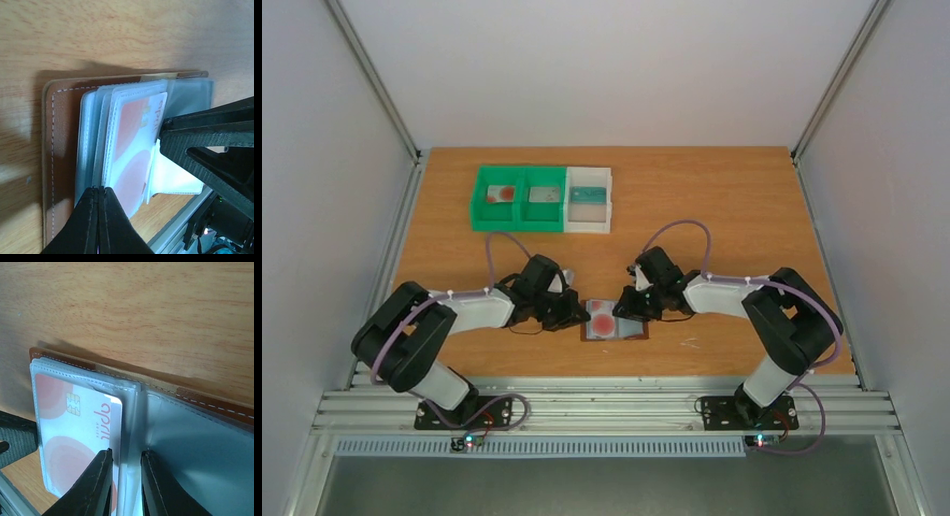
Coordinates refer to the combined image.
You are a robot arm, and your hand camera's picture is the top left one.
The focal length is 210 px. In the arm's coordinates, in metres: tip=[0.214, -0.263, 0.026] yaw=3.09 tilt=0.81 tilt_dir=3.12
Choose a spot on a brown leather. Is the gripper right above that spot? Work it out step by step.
Brown leather: pixel (62, 148)
Spot straight below the gripper: (78, 184)
Gap right in the image ~ -0.008 m
Gap up in the image ~ 0.024 m
Image right, in the arm's axes = (cos(yaw), sin(yaw)) = (cos(3.09), sin(3.09)) = (-0.999, 0.052)
Image up, in the arm's axes = (-sin(yaw), cos(yaw)) = (-0.052, -0.999)
Move = gap right * image right + gap up * image up = -0.008 * (-0.999, 0.052) + 0.024 * (-0.052, -0.999) = (0.007, -0.024) m
New position = tip + move = (0.214, -0.263) + (0.007, -0.024) = (0.221, -0.287) m
Distance to move = sqrt(0.007**2 + (-0.024)**2) = 0.025 m
Lined up (within 0.02 m)? 0.025 >= 0.02, so no
